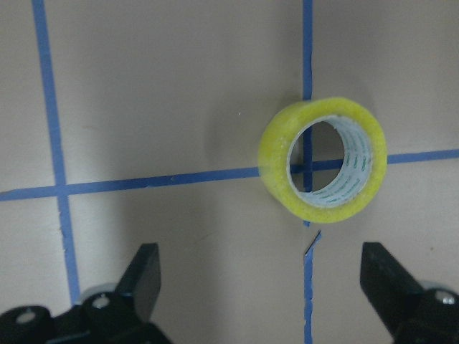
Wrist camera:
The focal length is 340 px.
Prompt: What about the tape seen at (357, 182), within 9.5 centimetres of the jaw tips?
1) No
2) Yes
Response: 1)

